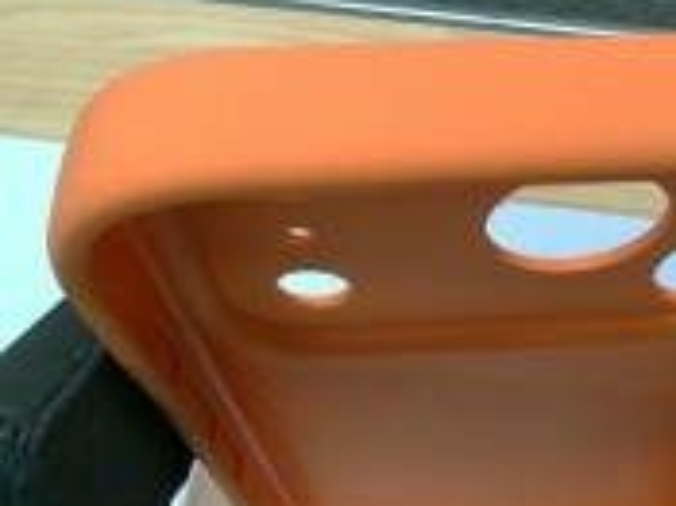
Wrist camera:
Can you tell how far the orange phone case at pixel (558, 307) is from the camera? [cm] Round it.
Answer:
Its depth is about 8 centimetres.
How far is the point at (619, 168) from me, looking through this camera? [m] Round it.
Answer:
It's about 0.05 metres away.
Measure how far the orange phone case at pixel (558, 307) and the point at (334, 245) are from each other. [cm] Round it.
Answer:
2 centimetres
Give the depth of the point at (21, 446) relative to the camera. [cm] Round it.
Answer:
Approximately 7 centimetres.
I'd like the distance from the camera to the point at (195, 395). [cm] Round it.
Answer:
Approximately 8 centimetres.
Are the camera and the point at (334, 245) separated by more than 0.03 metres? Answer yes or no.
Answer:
yes
